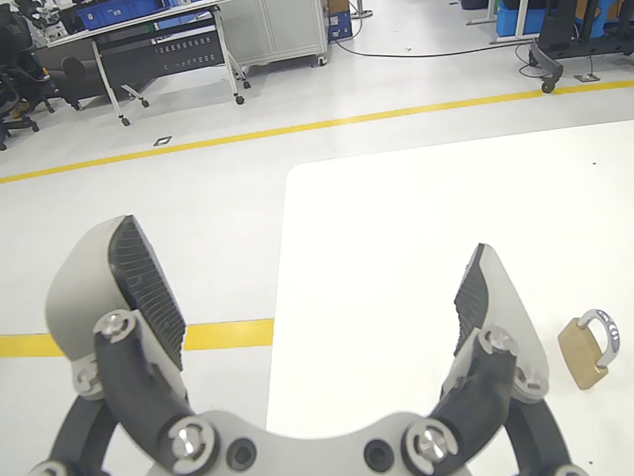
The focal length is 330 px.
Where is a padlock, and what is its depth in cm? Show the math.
Pixel: (586, 350)
Edge pixels: (577, 317), (606, 375)
Apparent size = sqrt((606 - 577)^2 + (375 - 317)^2) = 65 px
Real size ≈ 4.4 cm
Distance from the camera = focal length * real size / apparent size = 330 * 4.4 / 65 = 22.3 cm
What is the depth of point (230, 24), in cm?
297.1
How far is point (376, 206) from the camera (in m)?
0.418
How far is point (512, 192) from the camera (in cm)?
39.7
